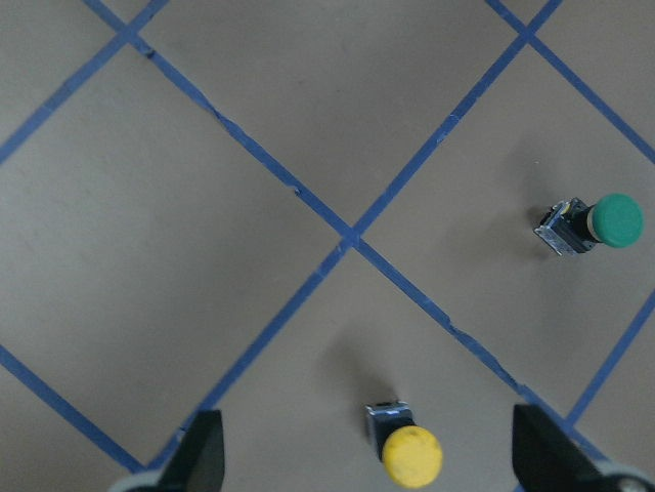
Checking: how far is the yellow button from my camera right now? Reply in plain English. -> Its depth is about 30.1 centimetres.
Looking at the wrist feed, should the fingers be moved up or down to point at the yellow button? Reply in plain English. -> Go down.
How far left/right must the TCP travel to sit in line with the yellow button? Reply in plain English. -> Close to 4.0 centimetres right.
